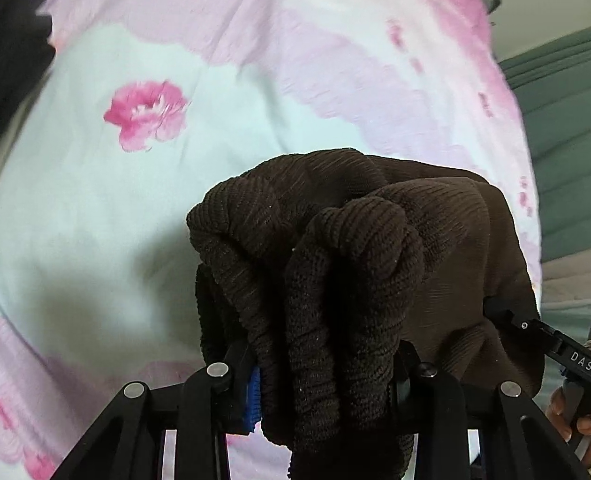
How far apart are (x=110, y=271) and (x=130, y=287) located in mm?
18

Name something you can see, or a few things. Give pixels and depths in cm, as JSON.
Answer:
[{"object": "pink-and-white floral bedspread", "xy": [91, 215], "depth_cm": 16.3}]

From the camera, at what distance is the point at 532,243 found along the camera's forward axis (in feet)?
1.994

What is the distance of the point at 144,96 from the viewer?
0.181m

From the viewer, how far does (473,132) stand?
1.508 feet

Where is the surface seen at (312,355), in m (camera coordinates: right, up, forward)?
(0.004, -0.033, 0.078)

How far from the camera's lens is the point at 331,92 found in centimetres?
27.5

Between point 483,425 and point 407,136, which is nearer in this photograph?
point 483,425

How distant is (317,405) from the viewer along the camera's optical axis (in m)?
0.076

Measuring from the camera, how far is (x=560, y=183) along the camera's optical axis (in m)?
1.028

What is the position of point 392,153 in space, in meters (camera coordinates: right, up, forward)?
(0.115, 0.104, 0.318)

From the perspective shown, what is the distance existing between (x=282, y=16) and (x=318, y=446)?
1.182 ft

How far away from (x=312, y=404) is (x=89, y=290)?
0.170m

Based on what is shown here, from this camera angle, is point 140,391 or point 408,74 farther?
point 408,74

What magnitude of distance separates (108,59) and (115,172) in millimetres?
105

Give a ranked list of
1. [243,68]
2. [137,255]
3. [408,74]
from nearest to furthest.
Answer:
[137,255]
[243,68]
[408,74]

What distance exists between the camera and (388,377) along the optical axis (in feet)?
0.241

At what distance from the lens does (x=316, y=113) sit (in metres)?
0.266
